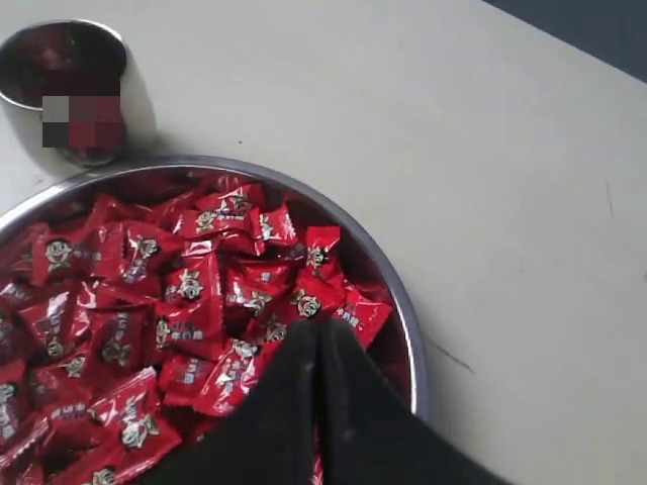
Q: what is distance of pixel (194, 90) to the camera
I need it in cm.
A: about 35.1 cm
Q: Which one's nearer, pixel (354, 69) or pixel (24, 331)?
A: pixel (24, 331)
Q: Pixel (25, 354) is how far from the camera, in cm?
A: about 23.6 cm
Q: I'd like to know the distance between pixel (561, 471) and pixel (354, 69). I need it in cm.
A: about 28.6 cm
Q: What's the distance to pixel (240, 340) from the camera position, in cm?
A: about 25.1 cm
